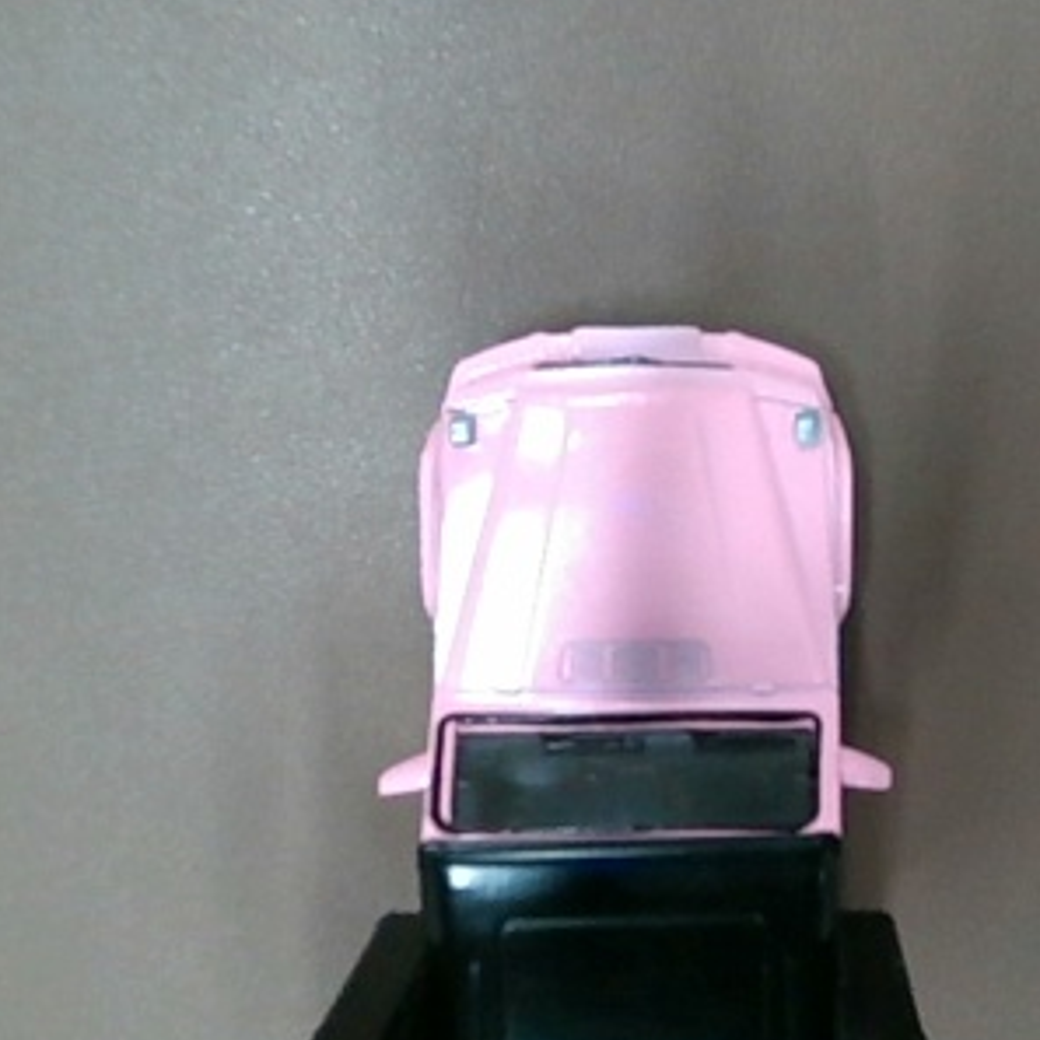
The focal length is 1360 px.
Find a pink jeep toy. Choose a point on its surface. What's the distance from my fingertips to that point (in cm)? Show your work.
Where the fingertips would meet: at (632, 983), depth ≈ 16.4 cm
Pink jeep toy: at (632, 488), depth ≈ 14.9 cm
Forward = object depth − fingertip depth = 14.9 − 16.4 = -1.5 cm
Right of the fingertips ≈ 0.1 cm
Down from the fingertips ≈ -6.0 cm
Distance = √(forward² + right² + down²) = √((-1.5)² + 0.1² + (-6.0)²) = 6.2 cm
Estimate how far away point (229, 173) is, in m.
0.173
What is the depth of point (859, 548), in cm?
18.4
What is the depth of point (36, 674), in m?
0.179
